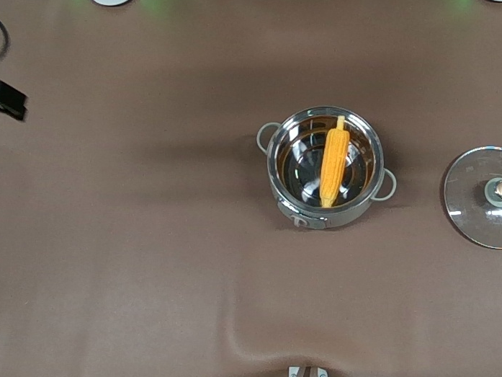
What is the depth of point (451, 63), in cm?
119.5
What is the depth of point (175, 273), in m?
1.034
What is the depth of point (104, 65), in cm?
121.4
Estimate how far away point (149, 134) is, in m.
1.148
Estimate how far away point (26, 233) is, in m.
1.072
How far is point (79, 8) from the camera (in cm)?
128.0
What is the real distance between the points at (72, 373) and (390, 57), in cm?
100.6
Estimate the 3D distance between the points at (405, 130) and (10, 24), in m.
1.078
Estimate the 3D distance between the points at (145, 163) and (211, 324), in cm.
39.9
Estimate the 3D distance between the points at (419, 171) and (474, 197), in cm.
13.2
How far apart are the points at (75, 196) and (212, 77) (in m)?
0.427
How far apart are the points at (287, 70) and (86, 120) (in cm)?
50.9
